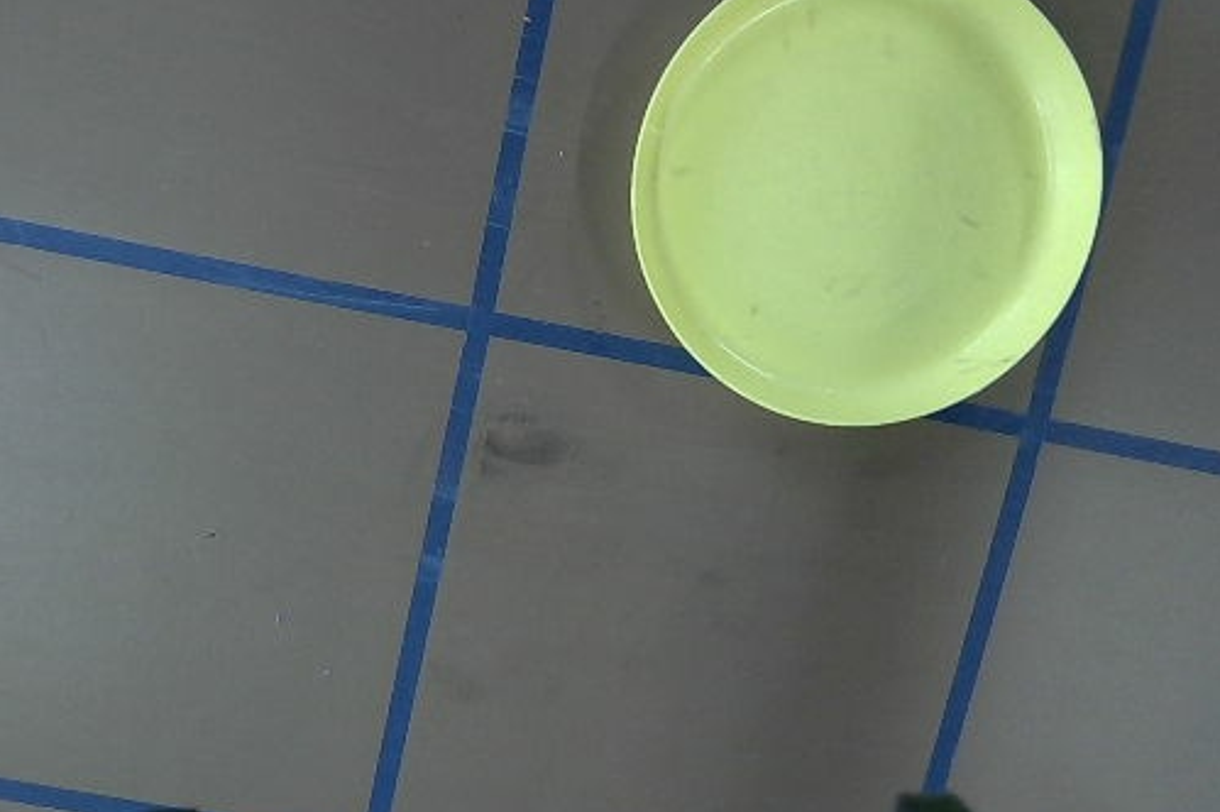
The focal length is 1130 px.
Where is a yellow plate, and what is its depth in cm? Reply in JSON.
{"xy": [866, 191], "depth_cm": 45.4}
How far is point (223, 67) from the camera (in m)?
0.45
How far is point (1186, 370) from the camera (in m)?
0.47
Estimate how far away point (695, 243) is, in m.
0.46
